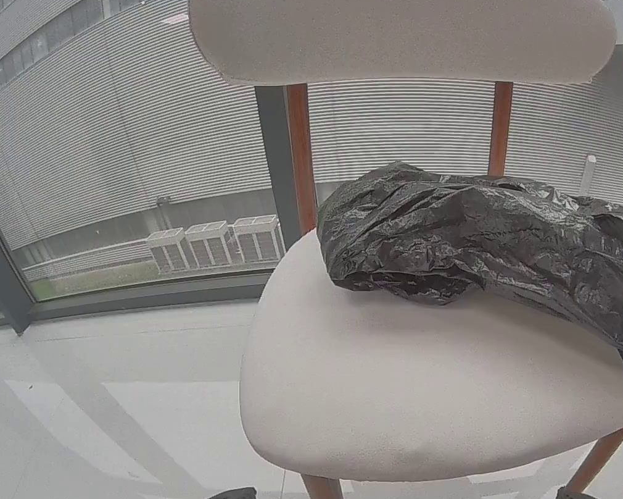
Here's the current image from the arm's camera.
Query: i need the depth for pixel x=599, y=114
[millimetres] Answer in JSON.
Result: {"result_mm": 648}
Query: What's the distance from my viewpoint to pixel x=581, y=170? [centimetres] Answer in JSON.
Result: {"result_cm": 72.2}
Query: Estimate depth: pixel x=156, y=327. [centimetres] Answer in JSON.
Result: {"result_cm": 93.4}
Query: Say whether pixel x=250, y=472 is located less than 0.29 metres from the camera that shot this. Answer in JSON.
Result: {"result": false}
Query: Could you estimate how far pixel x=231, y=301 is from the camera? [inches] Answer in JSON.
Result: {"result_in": 38.7}
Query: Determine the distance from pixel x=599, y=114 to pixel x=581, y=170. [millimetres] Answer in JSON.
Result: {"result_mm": 169}
